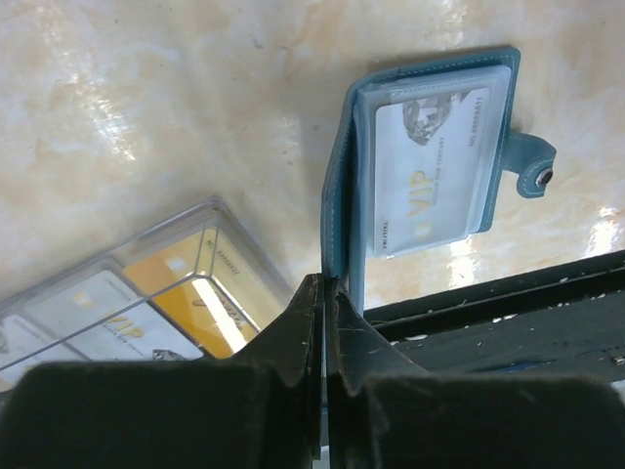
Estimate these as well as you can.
Guess how far the spot at pixel x=581, y=196 is from the lens.
24.1cm
what depth is the spot at pixel x=197, y=149 at
20.7cm
The spot at pixel x=45, y=304 is how far from the camera?
23.9cm
Need the farther of the spot at pixel x=104, y=412 and the spot at pixel x=381, y=127 from the camera.
the spot at pixel x=381, y=127
Could you check if the spot at pixel x=61, y=315 is closer to the camera than 50cm? Yes or no?
yes
Estimate how far the spot at pixel x=328, y=247 lies from the spot at pixel x=381, y=127 in the physical scene.
7.3cm
